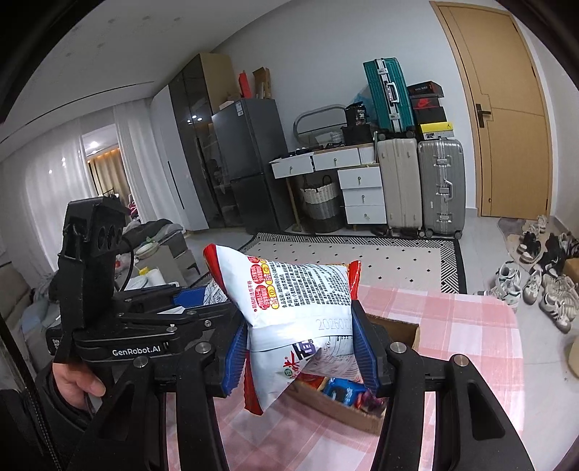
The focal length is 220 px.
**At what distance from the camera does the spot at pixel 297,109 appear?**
Roughly 228.2 centimeters

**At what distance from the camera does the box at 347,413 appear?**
Roughly 26.1 centimeters

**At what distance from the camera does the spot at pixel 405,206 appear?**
Roughly 185.2 centimeters

